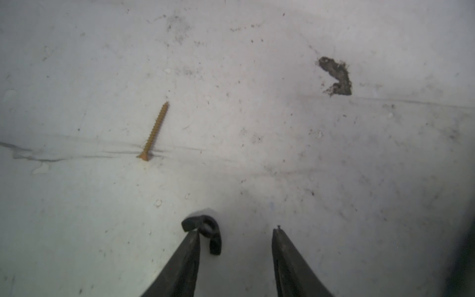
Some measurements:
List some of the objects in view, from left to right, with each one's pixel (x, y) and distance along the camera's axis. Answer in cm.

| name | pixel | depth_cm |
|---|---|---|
| brass screw | [144, 156] | 10.4 |
| black plastic hook | [205, 225] | 10.0 |

